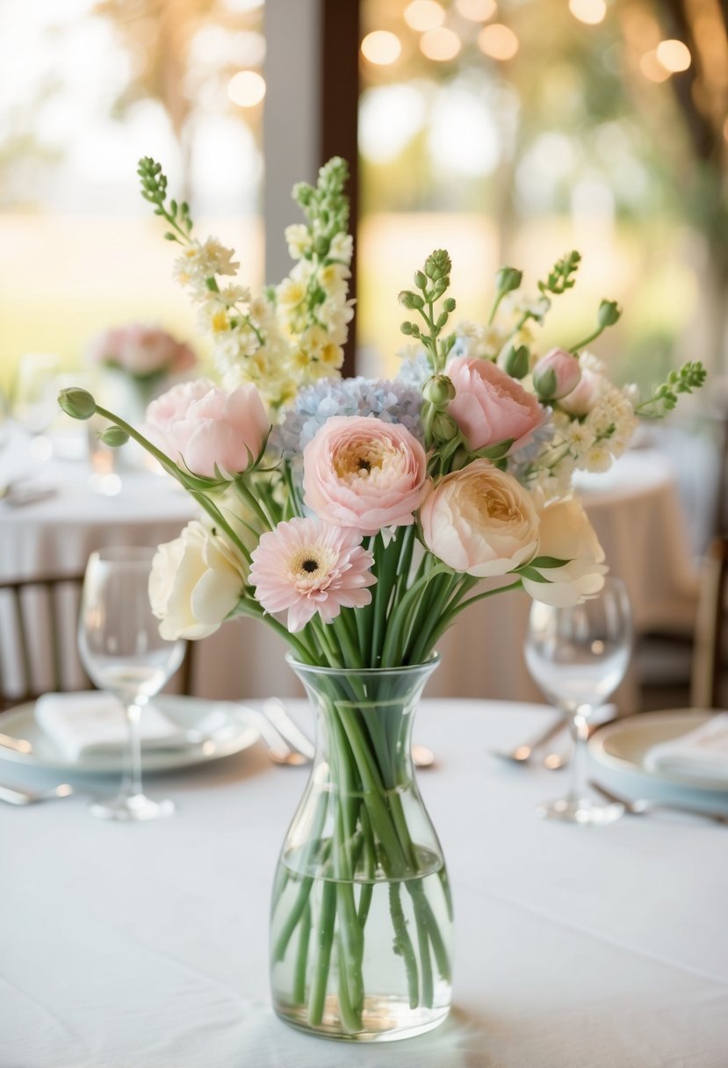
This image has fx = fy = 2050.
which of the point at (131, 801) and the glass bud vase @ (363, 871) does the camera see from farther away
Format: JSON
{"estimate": "point at (131, 801)"}
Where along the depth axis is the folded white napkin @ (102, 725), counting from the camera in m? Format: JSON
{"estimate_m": 1.52}
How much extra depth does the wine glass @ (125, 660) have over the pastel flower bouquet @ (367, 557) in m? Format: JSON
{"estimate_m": 0.34}
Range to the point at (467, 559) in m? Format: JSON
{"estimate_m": 1.06}
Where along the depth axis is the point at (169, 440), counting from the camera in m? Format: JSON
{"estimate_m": 1.11}
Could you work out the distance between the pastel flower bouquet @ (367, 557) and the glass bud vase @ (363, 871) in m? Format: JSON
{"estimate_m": 0.18}
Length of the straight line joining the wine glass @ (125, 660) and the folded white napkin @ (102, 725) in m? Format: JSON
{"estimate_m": 0.13}
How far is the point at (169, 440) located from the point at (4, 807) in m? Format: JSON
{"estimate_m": 0.40}
